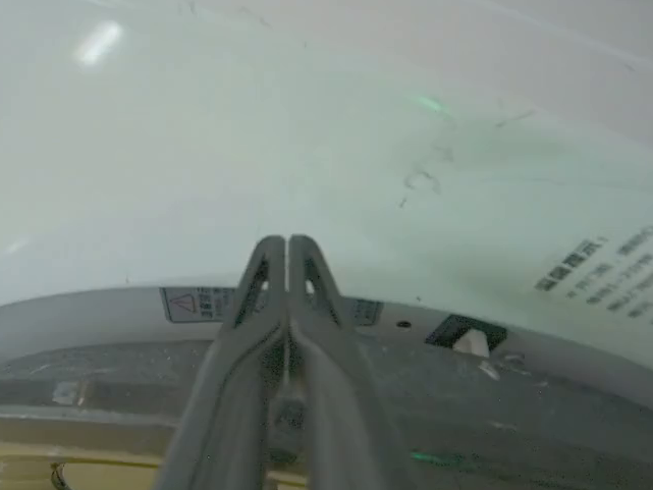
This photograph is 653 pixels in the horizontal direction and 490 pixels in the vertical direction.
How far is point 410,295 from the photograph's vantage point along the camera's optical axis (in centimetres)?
14.5

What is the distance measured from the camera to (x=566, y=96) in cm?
10.8

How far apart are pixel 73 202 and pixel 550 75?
118 mm

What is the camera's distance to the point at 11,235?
0.137 meters

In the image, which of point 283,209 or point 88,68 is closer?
point 88,68

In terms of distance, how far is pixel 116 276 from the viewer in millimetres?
147

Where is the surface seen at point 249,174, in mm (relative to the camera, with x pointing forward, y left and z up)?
(115, 18, 16)

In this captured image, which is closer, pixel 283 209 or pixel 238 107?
pixel 238 107

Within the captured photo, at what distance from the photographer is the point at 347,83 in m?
0.097

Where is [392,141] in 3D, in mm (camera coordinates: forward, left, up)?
(106, -14, 22)

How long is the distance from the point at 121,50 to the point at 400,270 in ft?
0.284

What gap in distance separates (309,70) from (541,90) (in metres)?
0.049

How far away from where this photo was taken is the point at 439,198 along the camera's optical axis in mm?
117

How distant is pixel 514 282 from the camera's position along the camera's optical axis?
0.137m

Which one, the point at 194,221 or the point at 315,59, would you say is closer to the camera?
the point at 315,59

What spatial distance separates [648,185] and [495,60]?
0.140ft

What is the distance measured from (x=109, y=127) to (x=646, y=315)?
14.6 centimetres

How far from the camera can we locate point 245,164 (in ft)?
0.369

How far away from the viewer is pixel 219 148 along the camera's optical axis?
0.109m

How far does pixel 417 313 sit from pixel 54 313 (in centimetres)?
12.9

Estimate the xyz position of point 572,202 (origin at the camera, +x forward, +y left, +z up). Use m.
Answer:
(0.116, -0.054, 0.010)
